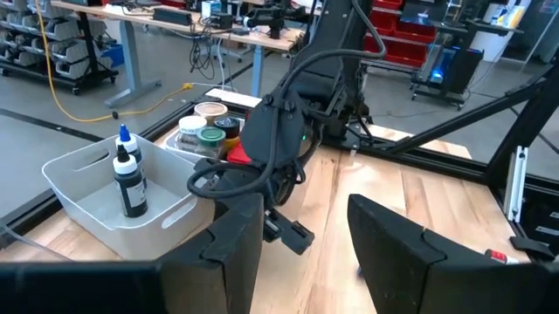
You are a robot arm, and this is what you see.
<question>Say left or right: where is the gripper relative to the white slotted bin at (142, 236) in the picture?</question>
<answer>right</answer>
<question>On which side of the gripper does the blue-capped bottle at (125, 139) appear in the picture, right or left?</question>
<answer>left</answer>
